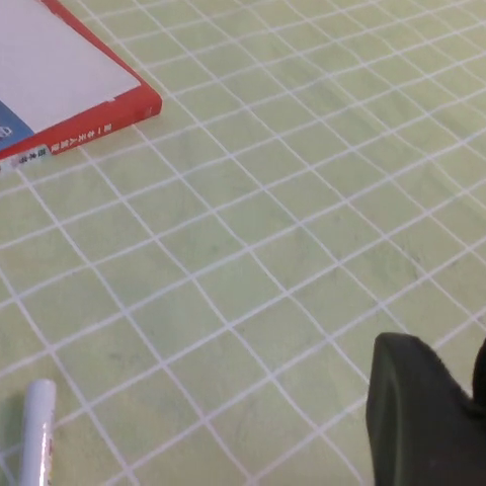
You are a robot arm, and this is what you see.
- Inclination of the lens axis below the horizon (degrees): 48
